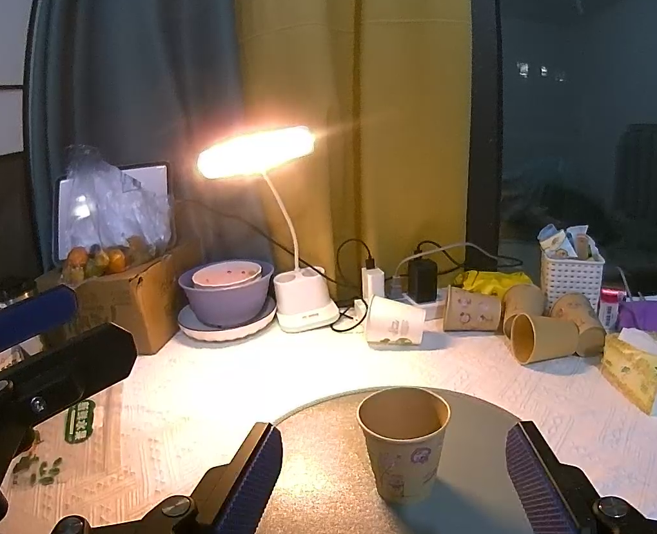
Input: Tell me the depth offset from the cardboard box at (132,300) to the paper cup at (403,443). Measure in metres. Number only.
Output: -0.295
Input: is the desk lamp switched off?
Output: no, the desk lamp is on.
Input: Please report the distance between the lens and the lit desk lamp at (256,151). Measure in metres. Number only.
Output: 0.503
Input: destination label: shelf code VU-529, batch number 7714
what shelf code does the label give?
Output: the shelf code is VU-529.
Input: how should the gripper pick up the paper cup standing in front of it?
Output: gently, so it doesn't get crushed
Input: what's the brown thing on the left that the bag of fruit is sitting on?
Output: a cardboard box
